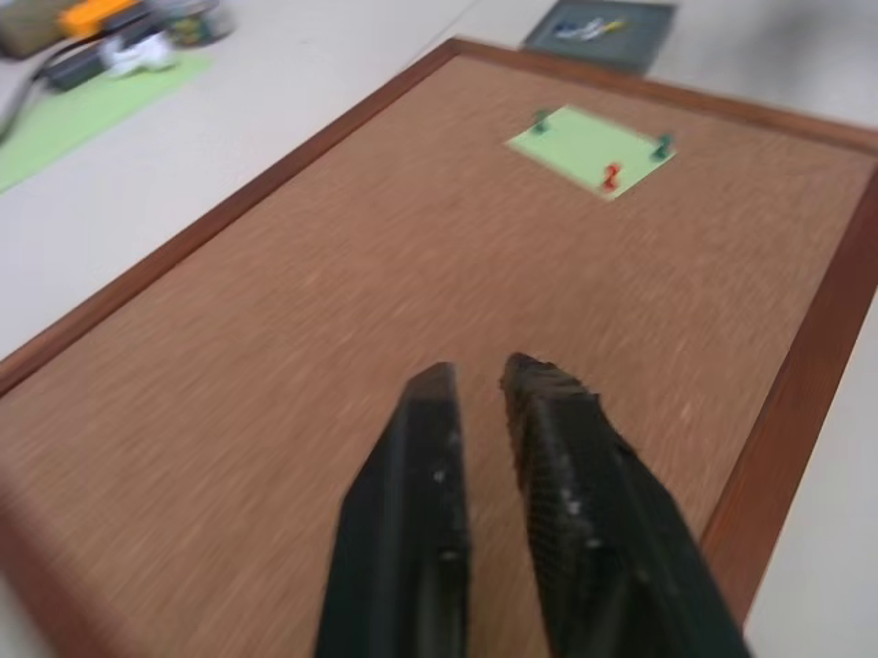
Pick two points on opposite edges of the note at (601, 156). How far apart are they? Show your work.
True span ≈ 8.0 cm
Endpoints: (520, 134), (654, 171)
Span in pixels = √((654 − 520)² + (171 − 134)²) = 139 px
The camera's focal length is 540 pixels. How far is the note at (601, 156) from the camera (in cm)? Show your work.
Depth = focal length × true span ÷ span in pixels = 540 × 8.0 ÷ 139 = 31.1 cm
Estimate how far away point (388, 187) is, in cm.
29.9
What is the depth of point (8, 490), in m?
0.207
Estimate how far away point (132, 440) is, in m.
0.214
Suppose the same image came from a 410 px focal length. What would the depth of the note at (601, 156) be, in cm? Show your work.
Depth = focal length × true span ÷ span in pixels = 410 × 8.0 ÷ 139 = 23.6 cm
